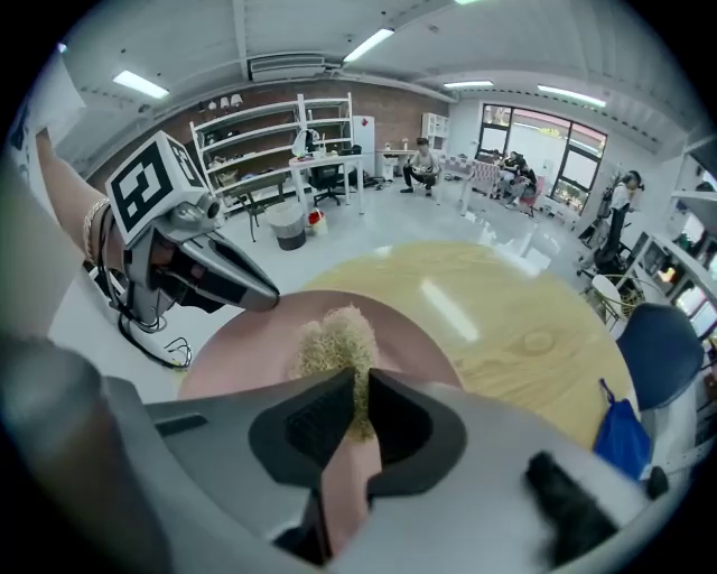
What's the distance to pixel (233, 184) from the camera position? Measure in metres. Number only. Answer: 2.47
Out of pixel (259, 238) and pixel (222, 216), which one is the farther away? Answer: pixel (222, 216)
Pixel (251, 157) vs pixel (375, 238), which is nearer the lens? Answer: pixel (375, 238)
